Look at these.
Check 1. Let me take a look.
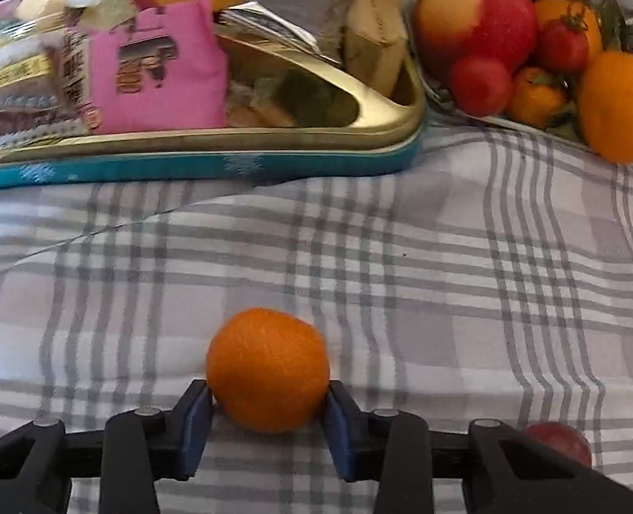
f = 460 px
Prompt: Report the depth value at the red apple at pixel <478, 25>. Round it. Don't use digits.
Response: Twenty-two centimetres.

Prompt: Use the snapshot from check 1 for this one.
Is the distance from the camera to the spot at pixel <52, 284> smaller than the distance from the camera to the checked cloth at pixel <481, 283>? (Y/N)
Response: Y.

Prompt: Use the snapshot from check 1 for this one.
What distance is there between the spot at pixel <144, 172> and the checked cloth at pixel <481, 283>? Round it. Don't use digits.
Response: Sixteen centimetres.

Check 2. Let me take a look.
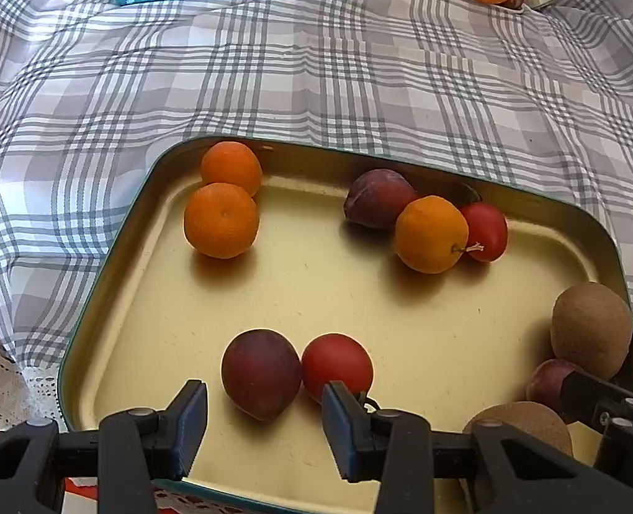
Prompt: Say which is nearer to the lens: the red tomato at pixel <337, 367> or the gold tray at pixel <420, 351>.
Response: The red tomato.

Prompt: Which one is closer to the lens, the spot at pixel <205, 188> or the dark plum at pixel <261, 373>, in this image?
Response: The dark plum at pixel <261, 373>.

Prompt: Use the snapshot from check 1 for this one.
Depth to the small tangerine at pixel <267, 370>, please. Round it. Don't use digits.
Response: Fourteen centimetres.

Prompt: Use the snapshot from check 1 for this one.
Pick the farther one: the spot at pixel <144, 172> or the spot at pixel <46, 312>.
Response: The spot at pixel <144, 172>.

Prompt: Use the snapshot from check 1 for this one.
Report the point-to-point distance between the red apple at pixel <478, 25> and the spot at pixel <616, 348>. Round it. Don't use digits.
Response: Eighteen centimetres.

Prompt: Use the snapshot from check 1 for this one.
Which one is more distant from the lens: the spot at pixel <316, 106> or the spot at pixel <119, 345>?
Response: The spot at pixel <316, 106>.

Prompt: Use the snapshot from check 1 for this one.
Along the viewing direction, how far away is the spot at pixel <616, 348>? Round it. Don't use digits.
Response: Nineteen centimetres.

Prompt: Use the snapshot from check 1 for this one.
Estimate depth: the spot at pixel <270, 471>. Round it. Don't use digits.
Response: Fifteen centimetres.

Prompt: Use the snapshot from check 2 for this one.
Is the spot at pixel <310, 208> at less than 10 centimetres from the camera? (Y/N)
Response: N.

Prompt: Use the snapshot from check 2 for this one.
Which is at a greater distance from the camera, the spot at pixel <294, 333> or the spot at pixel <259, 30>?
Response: The spot at pixel <259, 30>.

